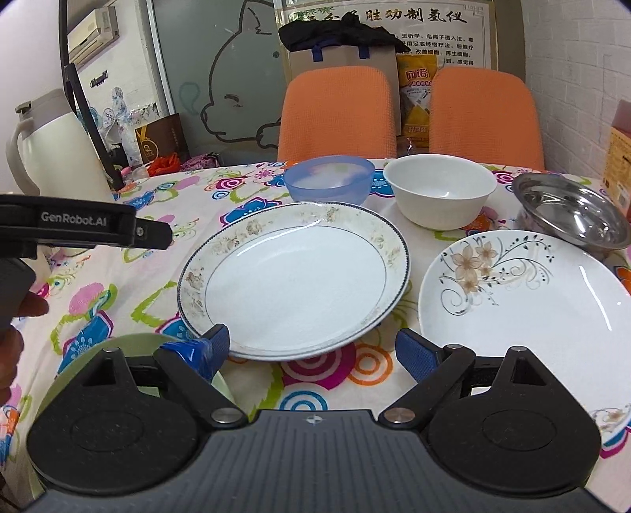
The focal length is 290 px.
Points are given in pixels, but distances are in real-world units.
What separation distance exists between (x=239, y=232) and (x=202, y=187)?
233 mm

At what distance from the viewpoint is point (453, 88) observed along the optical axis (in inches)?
26.90

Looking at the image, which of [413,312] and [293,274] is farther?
[293,274]

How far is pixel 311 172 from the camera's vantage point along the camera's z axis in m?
0.352

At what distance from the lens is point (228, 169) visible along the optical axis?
1.650ft

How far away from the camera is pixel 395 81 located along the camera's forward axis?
0.927 metres

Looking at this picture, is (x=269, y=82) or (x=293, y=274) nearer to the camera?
(x=293, y=274)

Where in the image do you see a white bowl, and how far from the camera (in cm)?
[440, 188], 30.9 cm

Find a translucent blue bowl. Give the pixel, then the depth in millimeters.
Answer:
[329,178], 356 millimeters

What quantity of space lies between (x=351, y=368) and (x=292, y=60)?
118.3cm

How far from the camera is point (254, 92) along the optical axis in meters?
1.311

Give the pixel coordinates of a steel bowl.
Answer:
(572,213)

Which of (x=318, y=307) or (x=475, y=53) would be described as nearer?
(x=318, y=307)

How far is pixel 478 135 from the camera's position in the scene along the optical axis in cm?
70.6

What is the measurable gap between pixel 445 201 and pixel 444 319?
103 millimetres

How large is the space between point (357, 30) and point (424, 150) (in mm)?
544

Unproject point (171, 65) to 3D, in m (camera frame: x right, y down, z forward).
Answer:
(-0.829, -1.103, 1.278)

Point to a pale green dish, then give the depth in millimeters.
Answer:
(141, 343), 142 millimeters

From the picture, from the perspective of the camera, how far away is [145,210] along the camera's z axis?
1.398 ft

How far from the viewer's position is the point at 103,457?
0.033 m

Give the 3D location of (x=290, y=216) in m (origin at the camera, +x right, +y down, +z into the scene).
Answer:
(-0.024, -0.040, 0.282)
